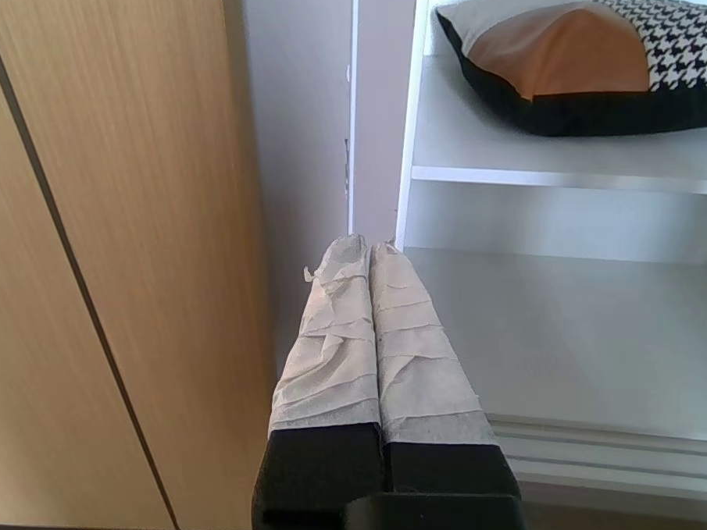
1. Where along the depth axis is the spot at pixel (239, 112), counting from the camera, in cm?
34.1 cm
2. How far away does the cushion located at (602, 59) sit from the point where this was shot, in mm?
630 mm
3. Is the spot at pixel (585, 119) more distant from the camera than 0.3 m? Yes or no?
yes
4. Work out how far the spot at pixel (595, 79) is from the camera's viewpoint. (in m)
0.630 m
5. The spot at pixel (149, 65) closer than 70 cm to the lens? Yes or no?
yes
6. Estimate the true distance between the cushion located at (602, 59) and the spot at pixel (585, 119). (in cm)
6.8 cm
